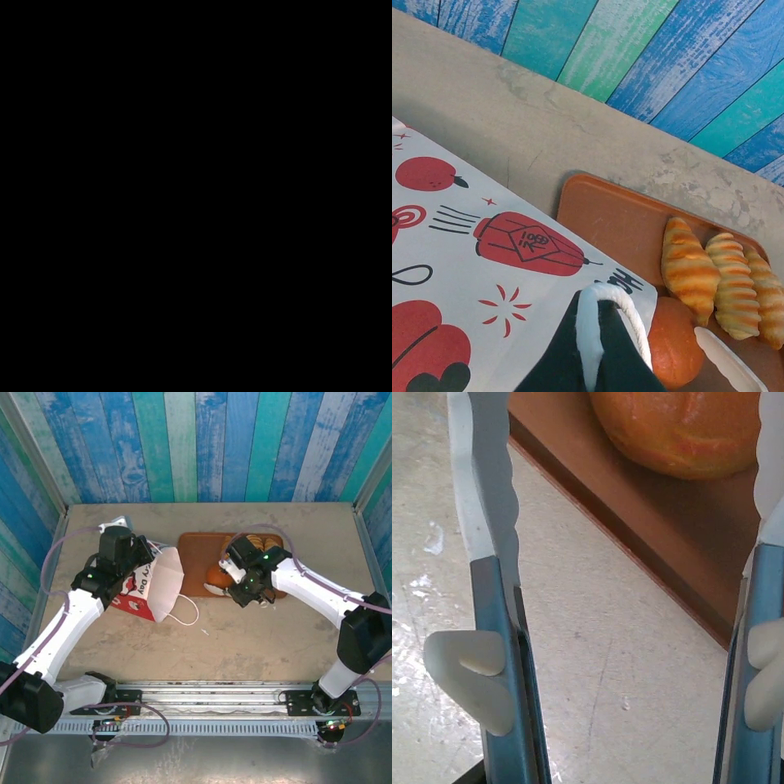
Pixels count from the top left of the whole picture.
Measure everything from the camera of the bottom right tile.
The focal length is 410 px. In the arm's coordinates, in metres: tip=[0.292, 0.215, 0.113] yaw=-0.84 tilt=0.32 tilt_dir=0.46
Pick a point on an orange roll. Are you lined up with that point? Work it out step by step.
Orange roll: at (686, 427)
Spot straight below the gripper: (612, 660)
Error right in the image: about 0.027 m
Error up in the image: about 0.096 m
Image right, in the arm's axes = (cos(yaw), sin(yaw)) = (cos(-0.84), sin(-0.84)) = (0.667, -0.745)
Image up, in the arm's axes = (-sin(yaw), cos(yaw)) = (0.745, 0.667)
Move = error right * image right + error up * image up = 0.027 * (0.667, -0.745) + 0.096 * (0.745, 0.667) = (0.090, 0.044) m
Target = tip + move = (0.292, 0.215) + (0.090, 0.044) = (0.382, 0.259) m
Length of the move = sqrt(0.090^2 + 0.044^2) = 0.100 m
Lined up (within 0.02 m)? 0.100 >= 0.02, so no
